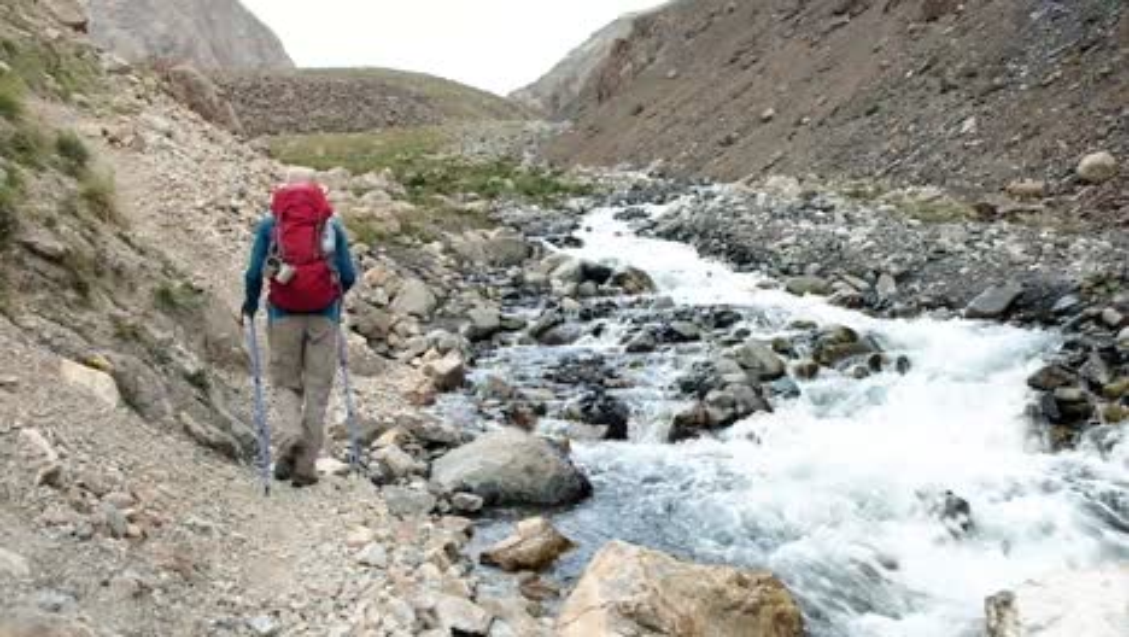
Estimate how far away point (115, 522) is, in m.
6.619
